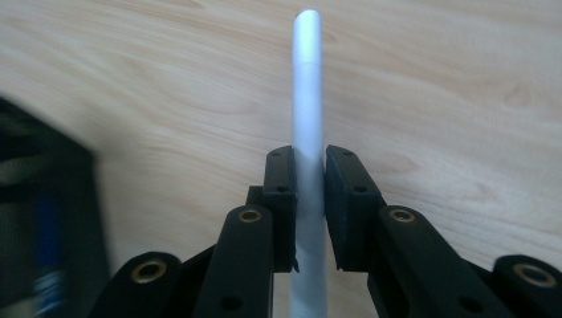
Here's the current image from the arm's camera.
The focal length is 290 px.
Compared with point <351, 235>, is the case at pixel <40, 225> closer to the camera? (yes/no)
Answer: No
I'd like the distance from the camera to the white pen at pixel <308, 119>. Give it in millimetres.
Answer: Approximately 108 millimetres
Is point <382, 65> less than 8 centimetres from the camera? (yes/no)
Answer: No
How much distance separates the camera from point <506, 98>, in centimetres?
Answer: Approximately 15.1 centimetres
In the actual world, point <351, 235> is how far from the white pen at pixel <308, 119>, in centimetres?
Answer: Approximately 4.8 centimetres
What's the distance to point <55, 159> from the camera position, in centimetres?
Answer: Approximately 13.1 centimetres
